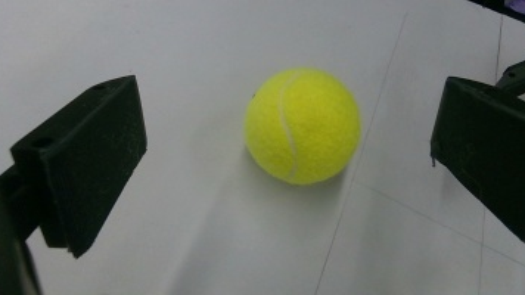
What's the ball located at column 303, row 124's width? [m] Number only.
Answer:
0.062
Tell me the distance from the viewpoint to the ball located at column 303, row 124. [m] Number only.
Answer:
0.157
